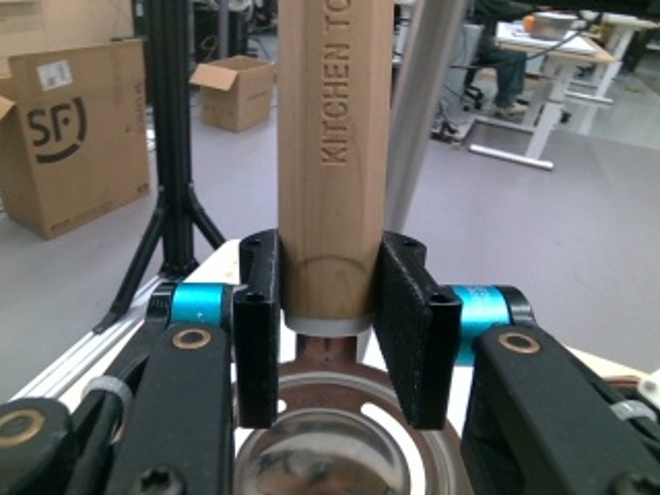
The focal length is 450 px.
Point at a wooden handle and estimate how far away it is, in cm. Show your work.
Pixel: (349, 153)
Endpoints: (279, 168), (384, 168)
Size in the image = 384 - 279 = 105 px
Real size ≈ 2.1 cm
Distance from the camera = focal length × real size / size in the image = 450 × 2.1 / 105 = 9.0 cm
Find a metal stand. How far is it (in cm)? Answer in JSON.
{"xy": [180, 213], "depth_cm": 142.6}
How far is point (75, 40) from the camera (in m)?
2.718
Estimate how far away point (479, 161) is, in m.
2.756
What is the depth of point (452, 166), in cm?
267.3
